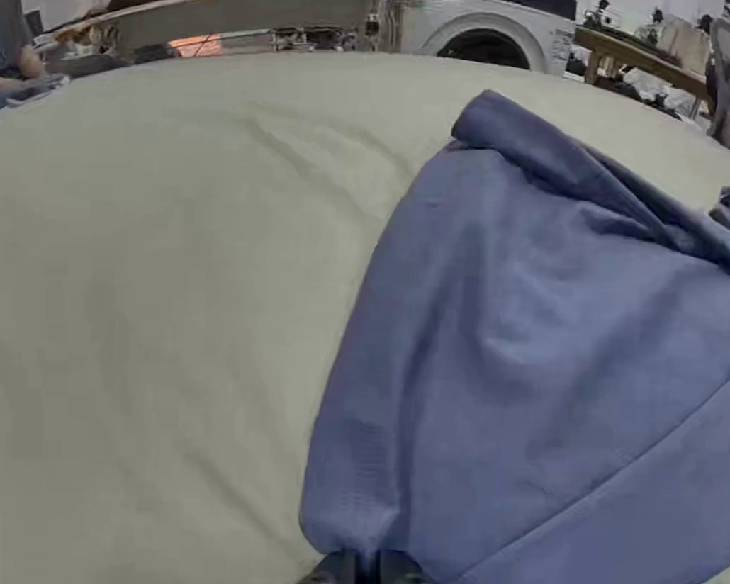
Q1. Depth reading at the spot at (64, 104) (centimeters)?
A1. 51.4

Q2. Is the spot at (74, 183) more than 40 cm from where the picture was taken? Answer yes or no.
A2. No

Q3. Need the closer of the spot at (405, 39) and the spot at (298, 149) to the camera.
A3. spot at (298, 149)

